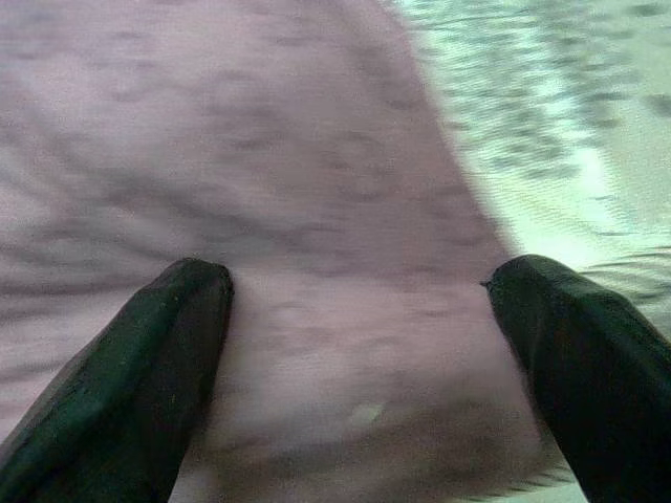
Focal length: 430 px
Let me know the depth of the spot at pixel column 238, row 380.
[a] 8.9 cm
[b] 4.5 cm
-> a
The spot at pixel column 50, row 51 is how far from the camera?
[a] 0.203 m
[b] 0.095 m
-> b
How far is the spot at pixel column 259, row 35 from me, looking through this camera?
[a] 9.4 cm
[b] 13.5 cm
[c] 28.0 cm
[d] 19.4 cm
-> a
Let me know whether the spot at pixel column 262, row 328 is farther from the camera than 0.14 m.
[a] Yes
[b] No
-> b
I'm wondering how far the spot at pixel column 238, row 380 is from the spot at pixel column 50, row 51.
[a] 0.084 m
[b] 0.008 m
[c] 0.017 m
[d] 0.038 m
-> a
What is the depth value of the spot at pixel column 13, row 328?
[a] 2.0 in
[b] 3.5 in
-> b
